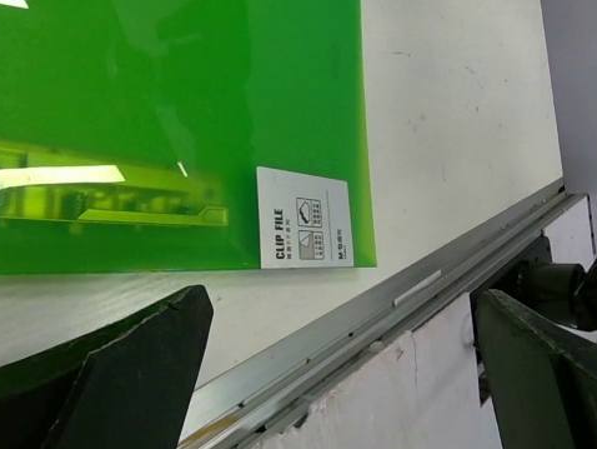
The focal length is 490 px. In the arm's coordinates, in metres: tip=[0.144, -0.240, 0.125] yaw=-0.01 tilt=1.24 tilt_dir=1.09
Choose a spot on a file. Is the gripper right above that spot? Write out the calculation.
File: at (155, 101)
Where the gripper would land: (156, 298)
Offset right in the picture ≈ -0.007 m
Offset up in the picture ≈ 0.087 m
Picture right, in the arm's axes = (cos(yaw), sin(yaw)) = (cos(-0.01), sin(-0.01)) = (1.000, -0.010)
Picture up, in the arm's axes = (-sin(yaw), cos(yaw)) = (0.010, 1.000)
Move = offset right · picture right + offset up · picture up = -0.007 · (1.000, -0.010) + 0.087 · (0.010, 1.000) = (-0.006, 0.087) m
Target = tip + move = (0.144, -0.240) + (-0.006, 0.087) = (0.138, -0.153) m
Distance to move = √((-0.006)² + 0.087²) = 0.087 m
Lined up (within 0.02 m)? 0.087 ≥ 0.02, so no
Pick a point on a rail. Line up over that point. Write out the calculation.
Rail: at (369, 327)
Where the gripper would land: (156, 298)
Offset right in the picture ≈ 0.166 m
Offset up in the picture ≈ -0.018 m
Picture right, in the arm's axes = (cos(yaw), sin(yaw)) = (cos(-0.01), sin(-0.01)) = (1.000, -0.010)
Picture up, in the arm's axes = (-sin(yaw), cos(yaw)) = (0.010, 1.000)
Move = offset right · picture right + offset up · picture up = 0.166 · (1.000, -0.010) + (-0.018) · (0.010, 1.000) = (0.166, -0.020) m
Target = tip + move = (0.144, -0.240) + (0.166, -0.020) = (0.310, -0.260) m
Distance to move = √(0.166² + (-0.020)²) = 0.167 m
Already lined up (within 0.02 m)? 0.167 ≥ 0.02, so no
